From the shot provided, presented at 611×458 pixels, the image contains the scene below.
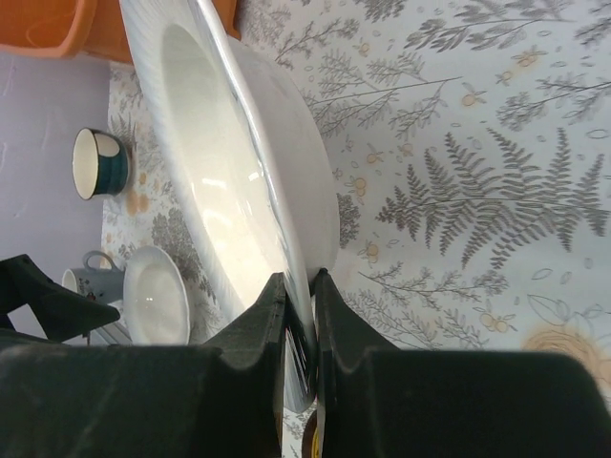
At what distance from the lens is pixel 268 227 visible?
0.22 m

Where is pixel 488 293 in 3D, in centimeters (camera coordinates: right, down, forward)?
(13.1, 4.3, 26.8)

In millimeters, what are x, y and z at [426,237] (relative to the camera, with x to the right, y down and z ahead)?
(95, 3, 296)

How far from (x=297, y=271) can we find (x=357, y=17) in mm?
294

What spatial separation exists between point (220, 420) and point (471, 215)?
0.27 m

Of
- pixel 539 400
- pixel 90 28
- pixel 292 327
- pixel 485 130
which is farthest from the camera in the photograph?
pixel 90 28

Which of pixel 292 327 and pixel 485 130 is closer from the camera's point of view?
pixel 292 327

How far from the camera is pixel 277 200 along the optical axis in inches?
4.61

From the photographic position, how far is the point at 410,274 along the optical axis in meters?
0.31

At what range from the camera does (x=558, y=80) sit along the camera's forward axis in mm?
235

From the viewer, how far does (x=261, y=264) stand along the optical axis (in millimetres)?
218

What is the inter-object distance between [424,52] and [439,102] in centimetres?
4.3

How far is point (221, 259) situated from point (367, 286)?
0.15m

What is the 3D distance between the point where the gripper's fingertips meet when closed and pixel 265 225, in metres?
0.08

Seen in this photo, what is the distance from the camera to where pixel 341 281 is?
13.84 inches

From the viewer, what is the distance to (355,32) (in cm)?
33.0

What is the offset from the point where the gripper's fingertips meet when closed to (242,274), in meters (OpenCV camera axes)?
(-0.036, 0.006, 0.077)

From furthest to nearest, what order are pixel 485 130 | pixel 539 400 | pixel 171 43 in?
pixel 485 130, pixel 171 43, pixel 539 400

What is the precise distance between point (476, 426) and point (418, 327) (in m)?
0.29

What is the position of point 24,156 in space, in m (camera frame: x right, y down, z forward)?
(-0.473, -0.128, 0.623)

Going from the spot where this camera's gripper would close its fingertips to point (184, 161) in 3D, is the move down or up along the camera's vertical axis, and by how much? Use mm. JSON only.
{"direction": "up", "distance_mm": 67}

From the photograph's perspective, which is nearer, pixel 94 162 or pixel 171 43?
pixel 171 43

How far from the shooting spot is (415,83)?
0.30 m

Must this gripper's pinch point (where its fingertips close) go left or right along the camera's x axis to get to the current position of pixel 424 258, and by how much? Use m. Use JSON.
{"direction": "right", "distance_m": 0.096}

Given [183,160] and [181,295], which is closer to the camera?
[183,160]

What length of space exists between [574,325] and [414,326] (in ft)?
0.36

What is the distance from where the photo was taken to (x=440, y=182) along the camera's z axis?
0.29 meters
